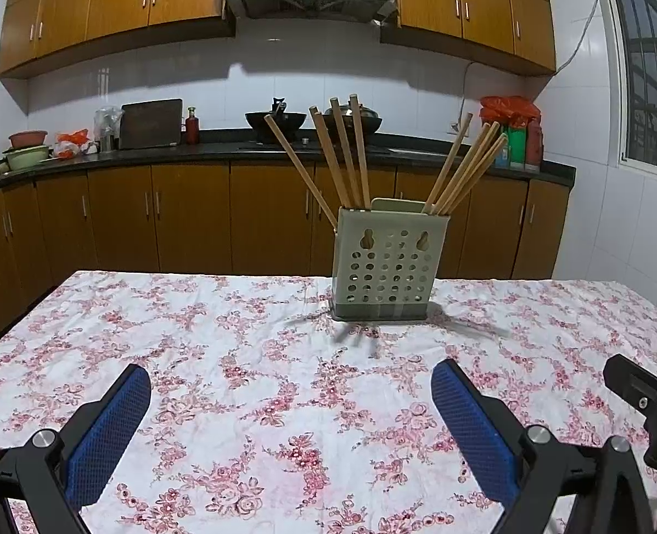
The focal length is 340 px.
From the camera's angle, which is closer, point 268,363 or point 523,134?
point 268,363

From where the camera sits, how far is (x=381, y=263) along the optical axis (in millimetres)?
403

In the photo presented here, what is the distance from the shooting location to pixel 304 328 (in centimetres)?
40.6

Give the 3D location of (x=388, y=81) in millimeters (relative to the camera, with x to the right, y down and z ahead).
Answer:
(404, -1152, 1874)

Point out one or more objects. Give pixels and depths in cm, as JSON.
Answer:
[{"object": "pale green perforated utensil holder", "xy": [383, 267], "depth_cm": 40.9}, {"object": "dark counter", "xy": [161, 152], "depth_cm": 145.9}]

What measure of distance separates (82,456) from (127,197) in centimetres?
167.0

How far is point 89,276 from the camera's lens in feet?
1.54

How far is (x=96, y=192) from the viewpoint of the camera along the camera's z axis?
1.37 meters

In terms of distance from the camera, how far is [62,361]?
0.28m

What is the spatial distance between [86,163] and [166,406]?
162.1cm

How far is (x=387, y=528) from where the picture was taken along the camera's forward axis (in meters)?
0.17

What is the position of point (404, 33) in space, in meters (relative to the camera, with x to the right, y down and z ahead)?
(0.469, -1.310, 1.550)

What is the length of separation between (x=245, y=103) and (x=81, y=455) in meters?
2.09

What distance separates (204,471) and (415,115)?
7.173 feet

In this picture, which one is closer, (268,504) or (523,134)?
(268,504)

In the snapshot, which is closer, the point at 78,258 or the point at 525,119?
the point at 78,258

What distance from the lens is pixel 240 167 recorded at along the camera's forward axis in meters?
1.43

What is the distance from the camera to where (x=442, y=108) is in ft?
6.45
